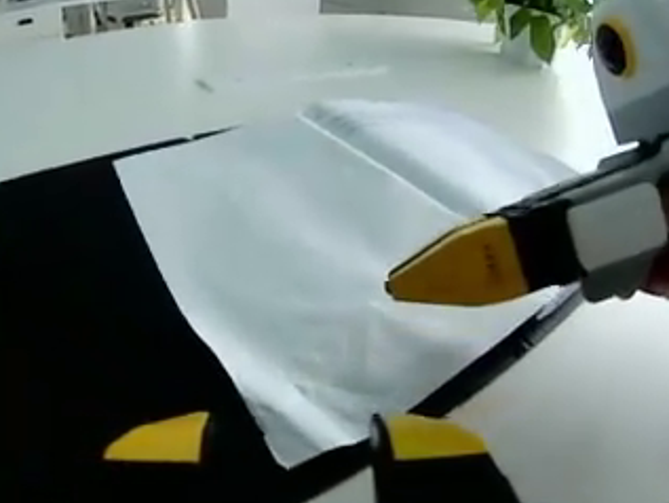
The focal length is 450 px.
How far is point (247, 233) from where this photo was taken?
26.7cm

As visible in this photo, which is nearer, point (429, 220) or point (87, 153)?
point (429, 220)

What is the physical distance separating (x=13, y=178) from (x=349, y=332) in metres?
0.304

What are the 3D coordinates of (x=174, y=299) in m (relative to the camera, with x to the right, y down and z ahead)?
(-0.082, 0.026, 0.219)

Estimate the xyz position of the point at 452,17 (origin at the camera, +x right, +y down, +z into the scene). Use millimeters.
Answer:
(847, -1577, 2683)

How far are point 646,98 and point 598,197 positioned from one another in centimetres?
6.5

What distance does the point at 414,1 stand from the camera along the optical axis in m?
2.865

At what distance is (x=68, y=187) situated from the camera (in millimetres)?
296

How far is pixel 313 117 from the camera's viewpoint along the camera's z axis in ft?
1.335

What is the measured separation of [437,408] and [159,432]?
128 millimetres

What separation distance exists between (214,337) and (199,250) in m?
0.069

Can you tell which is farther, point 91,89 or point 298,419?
point 91,89

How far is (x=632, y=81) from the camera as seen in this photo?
144 millimetres

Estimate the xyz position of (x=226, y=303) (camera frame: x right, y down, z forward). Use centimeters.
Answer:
(-5.4, 2.7, 21.9)

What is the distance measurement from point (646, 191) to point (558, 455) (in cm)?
11.9

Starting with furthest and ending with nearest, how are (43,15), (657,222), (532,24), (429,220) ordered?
1. (43,15)
2. (532,24)
3. (429,220)
4. (657,222)

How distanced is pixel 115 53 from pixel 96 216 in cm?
55.8

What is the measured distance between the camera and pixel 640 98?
144mm

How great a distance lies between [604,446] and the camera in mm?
167

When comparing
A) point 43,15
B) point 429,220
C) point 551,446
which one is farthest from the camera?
point 43,15

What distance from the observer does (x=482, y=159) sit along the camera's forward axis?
14.65 inches

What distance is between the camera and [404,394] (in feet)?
0.607

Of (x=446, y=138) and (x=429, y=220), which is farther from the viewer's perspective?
(x=446, y=138)
